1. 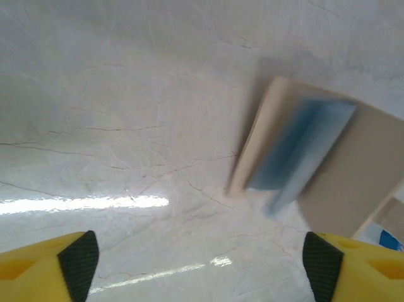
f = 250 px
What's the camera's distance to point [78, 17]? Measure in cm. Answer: ~11.2 cm
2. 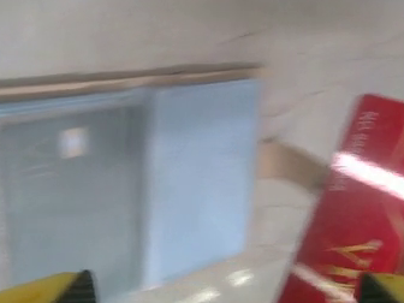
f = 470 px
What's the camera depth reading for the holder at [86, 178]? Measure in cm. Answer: ~18.3 cm
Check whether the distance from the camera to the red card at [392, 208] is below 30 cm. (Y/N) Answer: Y
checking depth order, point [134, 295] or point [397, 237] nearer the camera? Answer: Point [397, 237]
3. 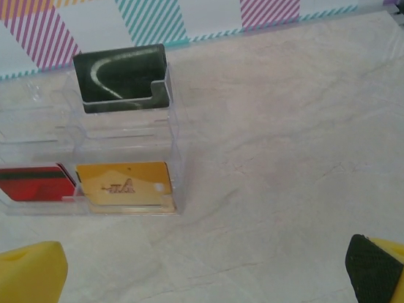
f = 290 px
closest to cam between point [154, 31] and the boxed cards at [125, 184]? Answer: The boxed cards at [125, 184]
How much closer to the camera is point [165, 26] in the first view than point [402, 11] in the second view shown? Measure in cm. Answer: 17.7 cm
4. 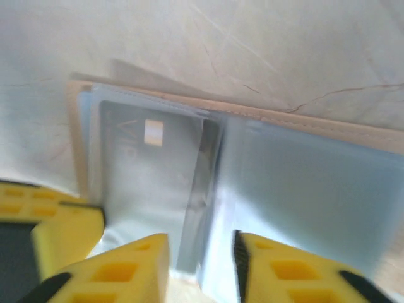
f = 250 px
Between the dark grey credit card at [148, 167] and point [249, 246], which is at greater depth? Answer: The dark grey credit card at [148, 167]
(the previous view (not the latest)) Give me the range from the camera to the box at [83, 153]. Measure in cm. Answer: ~34.0 cm
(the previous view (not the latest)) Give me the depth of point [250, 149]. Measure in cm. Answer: ~29.9 cm
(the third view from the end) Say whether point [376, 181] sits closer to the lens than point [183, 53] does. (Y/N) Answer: Y
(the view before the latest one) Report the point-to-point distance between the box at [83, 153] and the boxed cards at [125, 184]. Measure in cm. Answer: ~11.1 cm
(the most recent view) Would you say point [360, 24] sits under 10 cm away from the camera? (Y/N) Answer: Y
